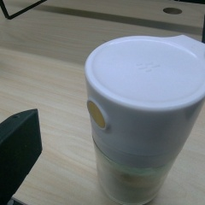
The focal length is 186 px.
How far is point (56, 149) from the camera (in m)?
0.221
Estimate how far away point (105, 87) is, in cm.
8.5
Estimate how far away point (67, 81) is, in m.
0.310
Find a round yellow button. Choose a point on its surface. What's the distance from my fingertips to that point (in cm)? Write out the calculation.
Where the fingertips would meet: pixel (127, 113), depth ≈ 11.2 cm
Round yellow button: pixel (97, 114), depth ≈ 9.3 cm
Forward = object depth - fingertip depth = 9.3 - 11.2 = -1.9 cm
Right of the fingertips ≈ -1.7 cm
Down from the fingertips ≈ -0.1 cm
Straight-line distance = √(forward² + right² + down²) = √((-1.9)² + (-1.7)² + (-0.1)²) = 2.6 cm
